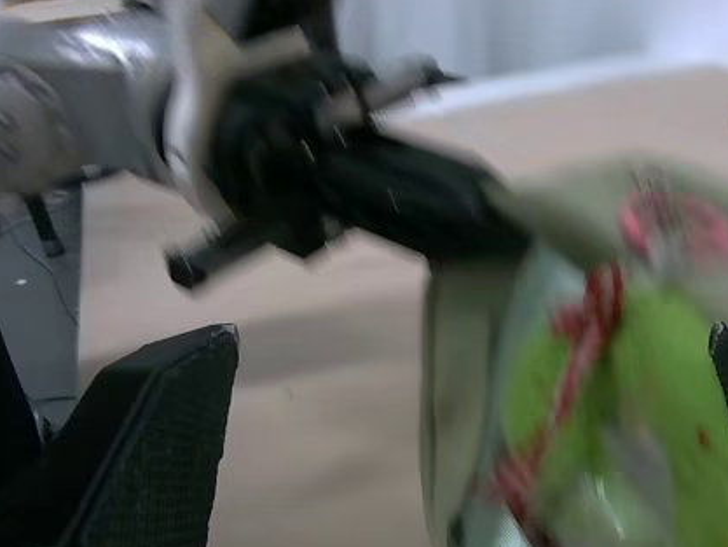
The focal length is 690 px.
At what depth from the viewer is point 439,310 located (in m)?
0.21

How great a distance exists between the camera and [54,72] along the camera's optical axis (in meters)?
0.25

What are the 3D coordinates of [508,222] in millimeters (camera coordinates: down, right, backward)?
(-13, 37, -174)

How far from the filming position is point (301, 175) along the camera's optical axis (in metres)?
0.21

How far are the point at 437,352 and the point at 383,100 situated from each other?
0.08 meters

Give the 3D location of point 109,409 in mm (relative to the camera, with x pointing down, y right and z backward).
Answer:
(14, -26, -71)

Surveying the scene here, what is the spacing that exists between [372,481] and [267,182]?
0.15 m

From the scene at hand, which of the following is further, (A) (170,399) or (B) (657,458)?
(B) (657,458)

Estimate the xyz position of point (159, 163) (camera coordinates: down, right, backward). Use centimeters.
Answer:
(-3.9, -7.1, -24.6)

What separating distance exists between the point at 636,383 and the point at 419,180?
9.3 centimetres

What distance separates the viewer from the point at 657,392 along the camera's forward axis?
0.361 ft

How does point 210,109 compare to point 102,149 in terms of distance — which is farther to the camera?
point 102,149

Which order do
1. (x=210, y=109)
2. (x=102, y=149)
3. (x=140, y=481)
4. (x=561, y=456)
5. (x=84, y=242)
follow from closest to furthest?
(x=140, y=481) < (x=561, y=456) < (x=210, y=109) < (x=102, y=149) < (x=84, y=242)

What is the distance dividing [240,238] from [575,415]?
0.377ft

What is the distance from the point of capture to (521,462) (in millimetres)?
144

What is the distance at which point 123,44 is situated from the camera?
237 mm

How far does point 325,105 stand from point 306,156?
16 mm

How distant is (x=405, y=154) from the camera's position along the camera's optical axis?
0.20m

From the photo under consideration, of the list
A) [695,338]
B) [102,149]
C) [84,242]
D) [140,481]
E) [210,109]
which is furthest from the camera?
[84,242]

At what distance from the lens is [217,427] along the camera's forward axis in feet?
0.31

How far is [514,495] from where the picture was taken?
0.15 metres

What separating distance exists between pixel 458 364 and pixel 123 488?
0.15 m
